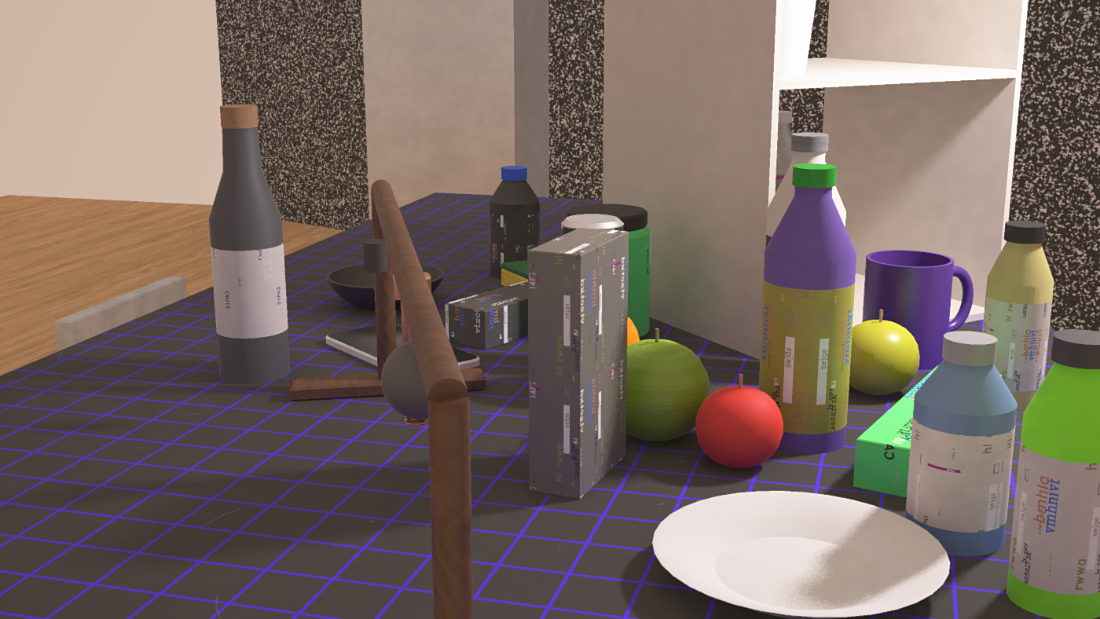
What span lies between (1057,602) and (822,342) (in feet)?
0.88

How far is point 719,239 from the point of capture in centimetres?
116.2

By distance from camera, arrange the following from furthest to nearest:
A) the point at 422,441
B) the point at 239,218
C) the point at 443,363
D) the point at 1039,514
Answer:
1. the point at 239,218
2. the point at 422,441
3. the point at 1039,514
4. the point at 443,363

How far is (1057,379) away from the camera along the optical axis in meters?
0.65

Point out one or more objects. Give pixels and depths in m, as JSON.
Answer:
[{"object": "plate", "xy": [801, 554], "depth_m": 0.732}, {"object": "cap", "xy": [375, 256], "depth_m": 0.935}]

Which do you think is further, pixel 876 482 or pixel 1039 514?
pixel 876 482

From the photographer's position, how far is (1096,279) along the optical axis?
12.179ft

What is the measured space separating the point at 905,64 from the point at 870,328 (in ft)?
1.39

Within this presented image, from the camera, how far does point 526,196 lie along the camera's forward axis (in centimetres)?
142.9

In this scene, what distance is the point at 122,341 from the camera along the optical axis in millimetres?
1195

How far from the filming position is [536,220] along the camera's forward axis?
1.44 m

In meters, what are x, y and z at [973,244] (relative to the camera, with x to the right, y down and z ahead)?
(0.435, -0.067, 1.288)

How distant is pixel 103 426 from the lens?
3.157 ft

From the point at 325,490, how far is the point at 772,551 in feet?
0.98

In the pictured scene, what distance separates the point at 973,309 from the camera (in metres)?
1.28

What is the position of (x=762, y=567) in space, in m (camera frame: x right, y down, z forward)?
(0.121, 0.147, 0.715)

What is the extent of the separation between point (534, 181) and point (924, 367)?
2051 millimetres

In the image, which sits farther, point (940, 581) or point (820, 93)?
point (820, 93)
